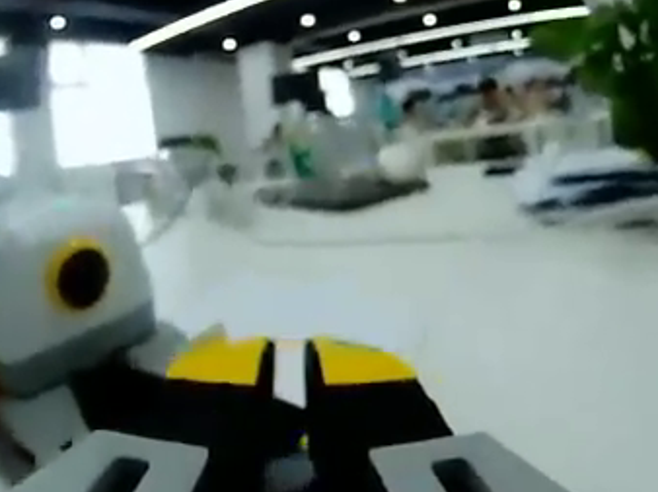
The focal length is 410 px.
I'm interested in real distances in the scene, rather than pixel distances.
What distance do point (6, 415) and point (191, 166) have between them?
78.6 centimetres

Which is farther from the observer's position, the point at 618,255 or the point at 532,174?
the point at 532,174

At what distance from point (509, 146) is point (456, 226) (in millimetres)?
2564

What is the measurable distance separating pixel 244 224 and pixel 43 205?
609 mm

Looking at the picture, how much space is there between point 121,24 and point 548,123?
5.017m

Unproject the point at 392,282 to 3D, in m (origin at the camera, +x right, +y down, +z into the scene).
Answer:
(0.059, 0.035, 0.383)

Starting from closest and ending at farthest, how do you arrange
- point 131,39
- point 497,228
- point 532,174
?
point 497,228 → point 532,174 → point 131,39

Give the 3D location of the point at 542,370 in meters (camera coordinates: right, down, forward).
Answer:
(0.120, 0.076, 0.207)

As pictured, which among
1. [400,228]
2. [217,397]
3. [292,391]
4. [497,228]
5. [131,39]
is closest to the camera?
[217,397]

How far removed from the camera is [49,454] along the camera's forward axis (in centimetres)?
9.9

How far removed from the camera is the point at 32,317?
10.8cm

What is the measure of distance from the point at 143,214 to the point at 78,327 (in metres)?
0.879

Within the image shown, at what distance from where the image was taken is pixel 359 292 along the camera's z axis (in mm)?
372

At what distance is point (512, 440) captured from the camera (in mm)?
163

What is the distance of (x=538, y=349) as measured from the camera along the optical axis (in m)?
0.228

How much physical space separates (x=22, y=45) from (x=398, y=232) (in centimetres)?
483.2

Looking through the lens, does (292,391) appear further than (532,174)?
No

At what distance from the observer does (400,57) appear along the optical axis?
16.304 feet

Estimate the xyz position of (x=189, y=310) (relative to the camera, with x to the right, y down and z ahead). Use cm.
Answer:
(-12.5, 6.3, 36.4)

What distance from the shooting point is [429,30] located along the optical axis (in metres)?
4.830

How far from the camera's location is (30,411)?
0.110 m

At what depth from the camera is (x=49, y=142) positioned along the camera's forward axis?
367.8 cm

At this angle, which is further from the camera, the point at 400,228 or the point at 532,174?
the point at 532,174
